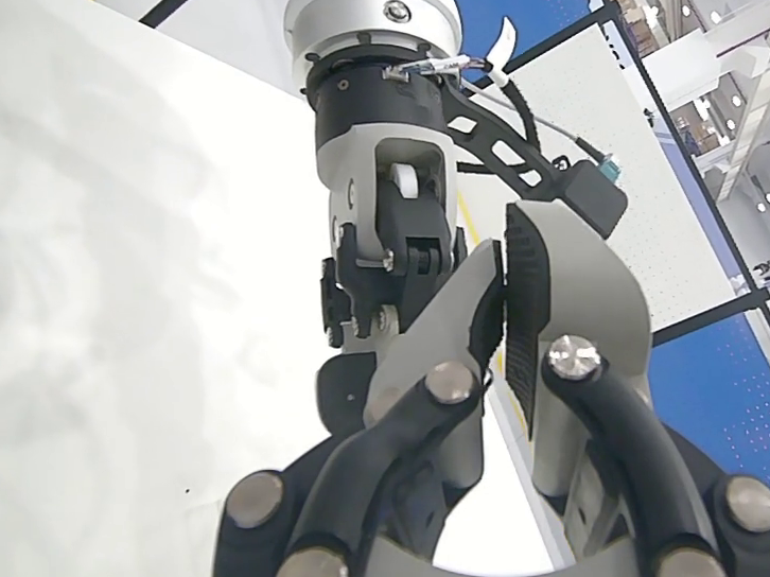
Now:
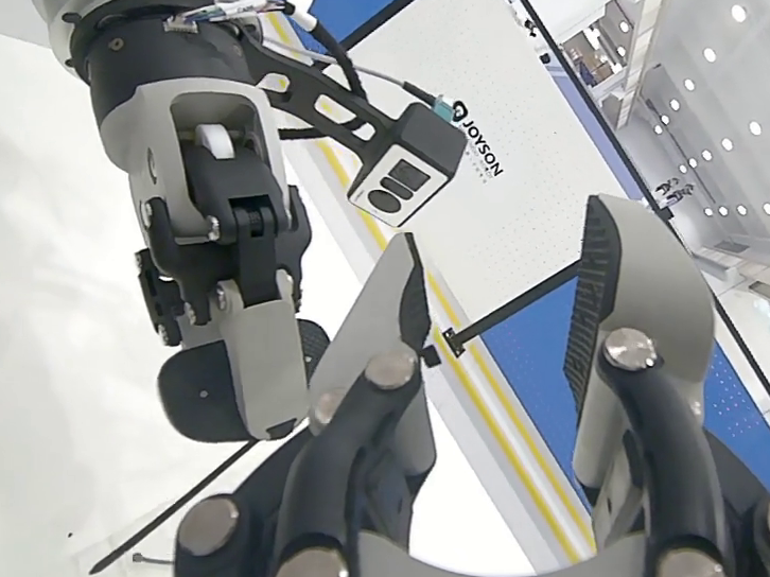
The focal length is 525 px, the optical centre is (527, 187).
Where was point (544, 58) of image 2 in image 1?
[653, 123]
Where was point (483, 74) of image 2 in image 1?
[592, 132]
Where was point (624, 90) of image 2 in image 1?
[729, 163]
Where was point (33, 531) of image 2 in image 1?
[165, 480]
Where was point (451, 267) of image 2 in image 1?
hidden
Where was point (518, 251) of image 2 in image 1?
hidden
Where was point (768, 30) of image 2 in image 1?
out of view
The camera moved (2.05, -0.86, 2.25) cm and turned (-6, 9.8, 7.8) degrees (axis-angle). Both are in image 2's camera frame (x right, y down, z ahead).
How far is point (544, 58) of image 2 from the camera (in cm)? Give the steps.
Match in image 1: (653, 123)
Lens distortion: small
Corrected for the turn = (653, 123) rotated by (6, -9.8, -7.8) degrees = (549, 58)
Parallax in x = 549 − 544 = 5 px, too small to triangulate
Estimated depth ≈ 147.2 cm
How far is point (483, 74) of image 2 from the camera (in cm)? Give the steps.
Match in image 1: (592, 132)
Lens distortion: small
Corrected for the turn = (592, 132) rotated by (6, -9.8, -7.8) degrees = (490, 74)
Parallax in x = 490 − 483 = 7 px, too small to triangulate
Estimated depth ≈ 140.6 cm
